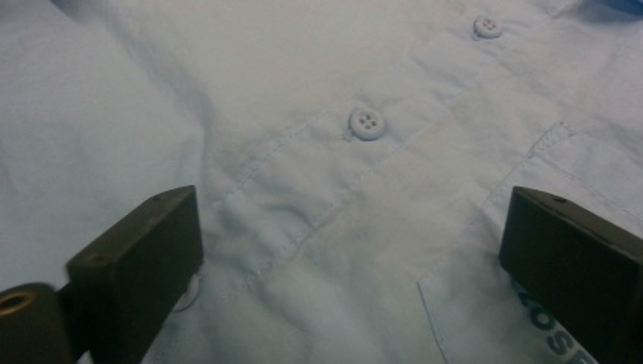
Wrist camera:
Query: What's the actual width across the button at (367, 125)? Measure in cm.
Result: approx. 1.5 cm
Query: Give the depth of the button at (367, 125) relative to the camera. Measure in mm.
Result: approx. 136 mm
